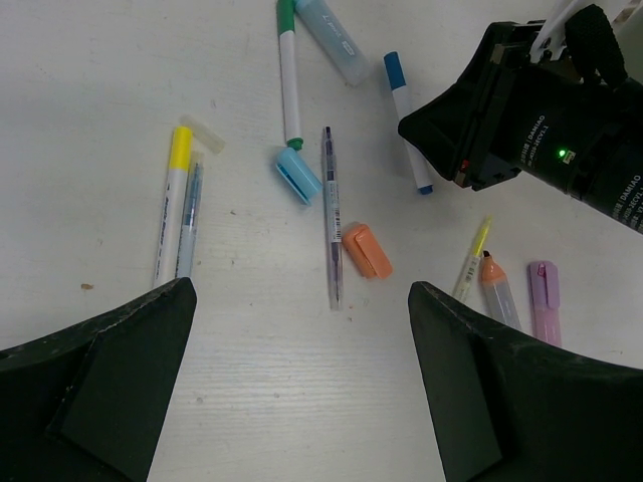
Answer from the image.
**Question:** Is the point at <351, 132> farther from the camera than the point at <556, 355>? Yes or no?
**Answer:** Yes

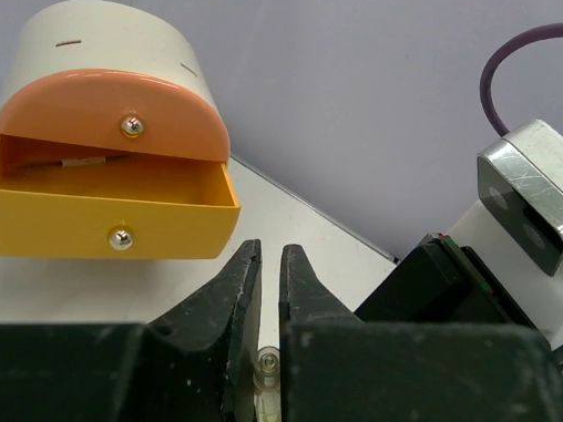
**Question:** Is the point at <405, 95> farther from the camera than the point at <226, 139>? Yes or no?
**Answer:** Yes

